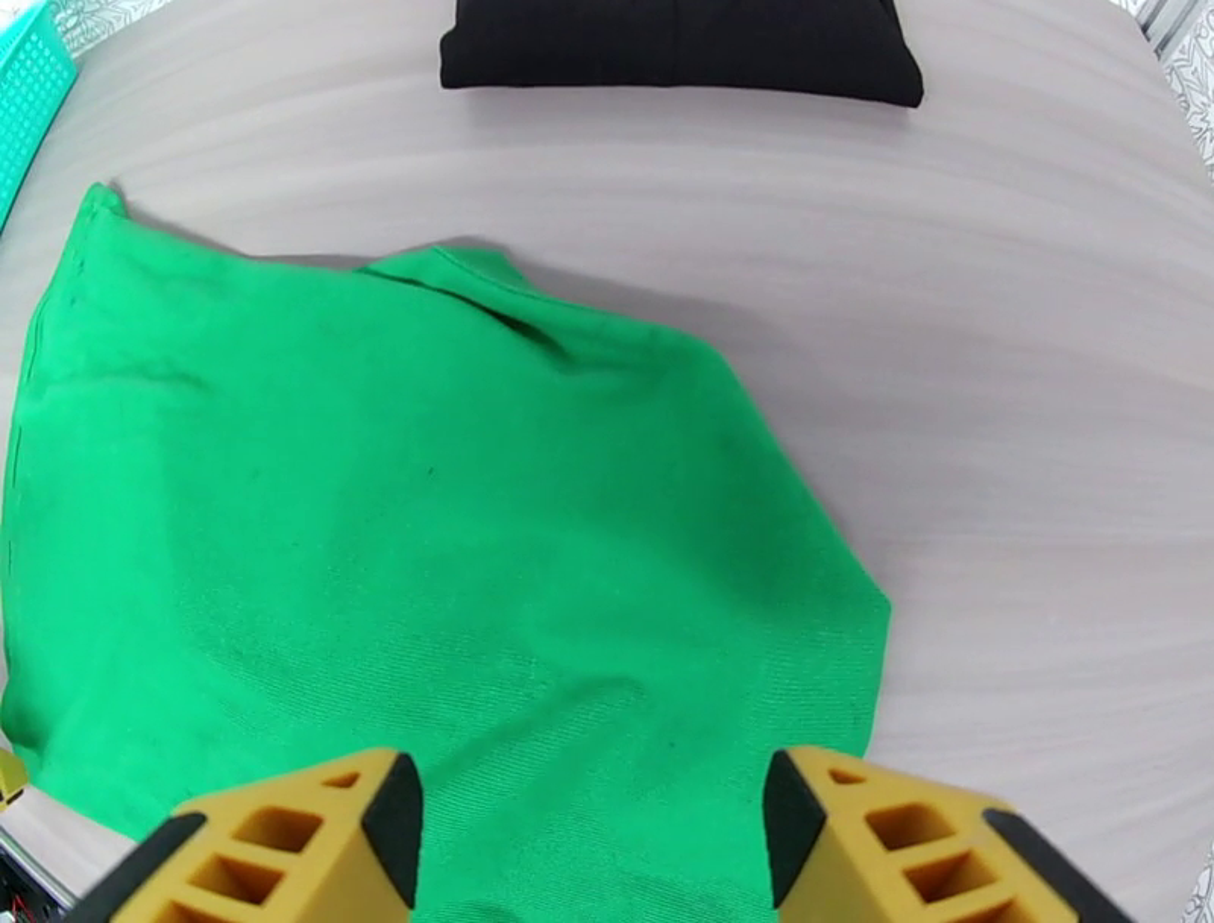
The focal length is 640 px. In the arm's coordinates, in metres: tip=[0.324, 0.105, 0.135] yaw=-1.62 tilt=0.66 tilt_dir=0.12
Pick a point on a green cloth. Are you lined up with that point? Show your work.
Green cloth: at (419, 504)
Spot straight below the gripper: (653, 675)
Error right in the picture ≈ -0.083 m
Error up in the picture ≈ 0.059 m
Picture right, in the arm's axes = (cos(yaw), sin(yaw)) = (cos(-1.62), sin(-1.62)) = (-0.049, -0.999)
Picture up, in the arm's axes = (-sin(yaw), cos(yaw)) = (0.999, -0.049)
Move = error right · picture right + error up · picture up = -0.083 · (-0.049, -0.999) + 0.059 · (0.999, -0.049) = (0.063, 0.080) m
Goal = tip + move = (0.324, 0.105) + (0.063, 0.080) = (0.387, 0.185) m
Distance to move = √(0.063² + 0.080²) = 0.102 m
Lined up (within 0.02 m)? 0.102 ≥ 0.02, so no
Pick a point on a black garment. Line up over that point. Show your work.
Black garment: at (803, 46)
Spot straight below the gripper: (653, 675)
Error right in the picture ≈ 0.074 m
Error up in the picture ≈ 0.244 m
Picture right, in the arm's axes = (cos(yaw), sin(yaw)) = (cos(-1.62), sin(-1.62)) = (-0.049, -0.999)
Picture up, in the arm's axes = (-sin(yaw), cos(yaw)) = (0.999, -0.049)
Move = error right · picture right + error up · picture up = 0.074 · (-0.049, -0.999) + 0.244 · (0.999, -0.049) = (0.240, -0.086) m
Goal = tip + move = (0.324, 0.105) + (0.240, -0.086) = (0.564, 0.019) m
Distance to move = √(0.240² + (-0.086)²) = 0.255 m
Already lined up (within 0.02 m)? 0.255 ≥ 0.02, so no
